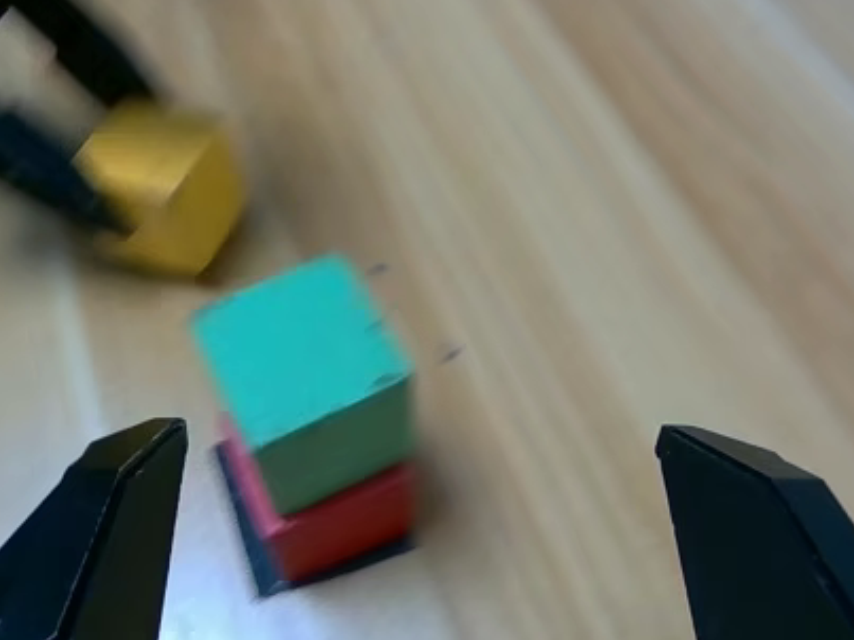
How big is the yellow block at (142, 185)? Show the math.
Actual size ≈ 5.9 cm
Endpoints: (84, 174), (244, 206)
Apparent size = √((244 − 84)² + (206 − 174)²) = 163 px
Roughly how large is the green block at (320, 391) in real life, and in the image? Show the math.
Actual size ≈ 5.5 cm
Endpoints: (267, 280), (362, 479)
Apparent size = √((362 − 267)² + (479 − 280)²) = 221 px
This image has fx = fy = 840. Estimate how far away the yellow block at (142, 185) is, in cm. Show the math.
Distance from the camera = focal length × actual size ÷ apparent size = 840 × 5.9 ÷ 163 = 30.4 cm
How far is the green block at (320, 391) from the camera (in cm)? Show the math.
Distance from the camera = focal length × actual size ÷ apparent size = 840 × 5.5 ÷ 221 = 20.9 cm
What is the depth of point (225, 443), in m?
0.270
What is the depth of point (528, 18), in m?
0.371
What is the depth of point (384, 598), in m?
0.240
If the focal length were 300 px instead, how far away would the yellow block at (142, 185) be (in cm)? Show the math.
Distance from the camera = focal length × actual size ÷ apparent size = 300 × 5.9 ÷ 163 = 10.9 cm
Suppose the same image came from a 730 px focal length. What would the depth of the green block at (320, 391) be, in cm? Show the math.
Distance from the camera = focal length × actual size ÷ apparent size = 730 × 5.5 ÷ 221 = 18.2 cm
